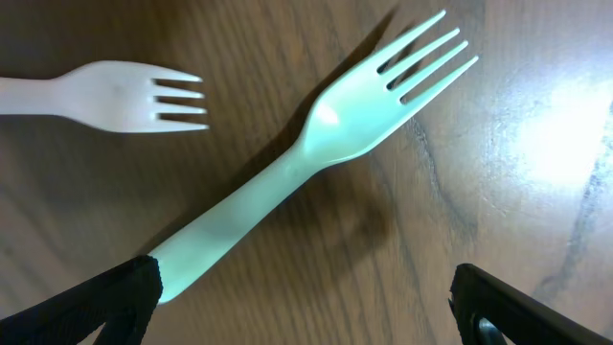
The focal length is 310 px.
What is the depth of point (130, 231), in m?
0.138
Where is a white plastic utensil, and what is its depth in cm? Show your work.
Pixel: (102, 95)
Endpoints: (103, 61), (103, 128)
Apparent size = 128 - 61 = 67 px
Real size ≈ 2.5 cm
Depth = focal length × real size / apparent size = 310 × 2.5 / 67 = 11.6 cm
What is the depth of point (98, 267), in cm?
14.8
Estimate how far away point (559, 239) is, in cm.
11.4
